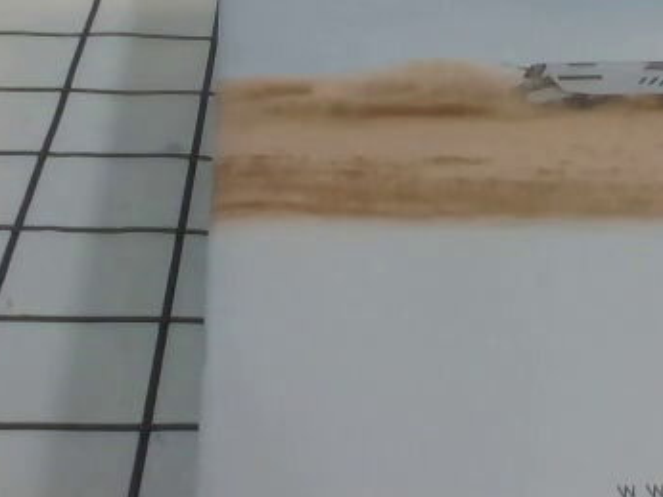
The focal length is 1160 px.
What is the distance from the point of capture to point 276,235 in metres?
0.270

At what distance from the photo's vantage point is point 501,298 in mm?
255

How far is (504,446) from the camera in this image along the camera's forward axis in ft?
0.730

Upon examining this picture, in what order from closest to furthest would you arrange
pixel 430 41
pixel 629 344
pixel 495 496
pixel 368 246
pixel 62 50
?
pixel 495 496, pixel 629 344, pixel 368 246, pixel 430 41, pixel 62 50

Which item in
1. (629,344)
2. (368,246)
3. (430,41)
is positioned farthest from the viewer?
(430,41)

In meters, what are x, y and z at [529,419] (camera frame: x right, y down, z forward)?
(0.039, 0.034, 0.228)

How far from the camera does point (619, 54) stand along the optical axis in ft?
1.127

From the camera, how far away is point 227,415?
8.93 inches

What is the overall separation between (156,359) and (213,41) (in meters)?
0.175

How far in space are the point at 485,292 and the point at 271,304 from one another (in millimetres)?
48

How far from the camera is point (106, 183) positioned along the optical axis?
0.374 meters

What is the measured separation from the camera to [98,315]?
0.324 meters

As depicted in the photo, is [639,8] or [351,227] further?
[639,8]

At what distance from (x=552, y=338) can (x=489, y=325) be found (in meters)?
0.014

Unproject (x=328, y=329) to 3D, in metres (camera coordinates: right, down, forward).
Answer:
(-0.001, 0.017, 0.246)

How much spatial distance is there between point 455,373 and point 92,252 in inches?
5.80

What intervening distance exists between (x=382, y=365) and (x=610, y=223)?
0.075m

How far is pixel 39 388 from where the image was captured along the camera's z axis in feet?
0.989

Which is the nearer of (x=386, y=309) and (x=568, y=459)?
(x=568, y=459)

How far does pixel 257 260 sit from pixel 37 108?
17.5 cm

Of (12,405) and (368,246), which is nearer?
(368,246)

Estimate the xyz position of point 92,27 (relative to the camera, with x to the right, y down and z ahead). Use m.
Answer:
(-0.091, -0.084, 0.454)

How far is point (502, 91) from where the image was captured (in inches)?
12.82
